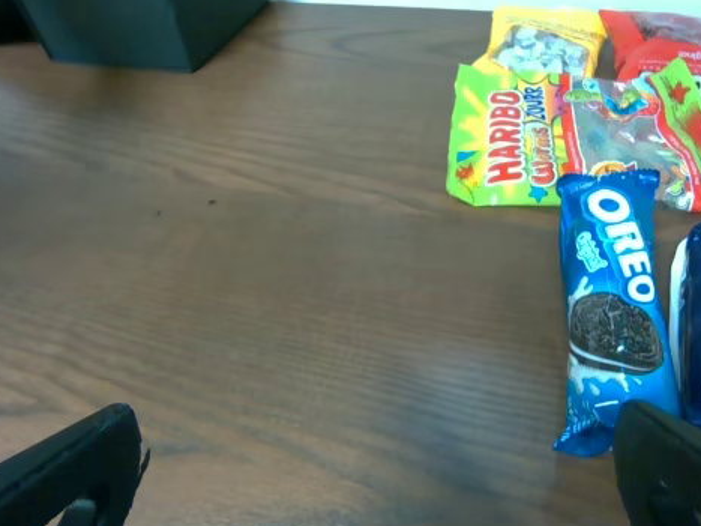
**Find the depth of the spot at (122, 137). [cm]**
The depth of the spot at (122, 137) is 42.4 cm.

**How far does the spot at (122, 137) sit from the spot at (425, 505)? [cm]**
The real-world distance between the spot at (425, 505) and the spot at (122, 137) is approximately 37.9 cm.

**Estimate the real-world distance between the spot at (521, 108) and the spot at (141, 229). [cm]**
The vector from the spot at (521, 108) to the spot at (141, 229) has a length of 28.9 cm.

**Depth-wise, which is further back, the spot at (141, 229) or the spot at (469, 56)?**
Measured from the camera, the farther of the spot at (141, 229) and the spot at (469, 56) is the spot at (469, 56).

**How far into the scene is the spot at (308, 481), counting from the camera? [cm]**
The image puts the spot at (308, 481) at a depth of 21.7 cm.

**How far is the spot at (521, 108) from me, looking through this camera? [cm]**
The z-distance from the camera to the spot at (521, 108) is 36.1 cm.

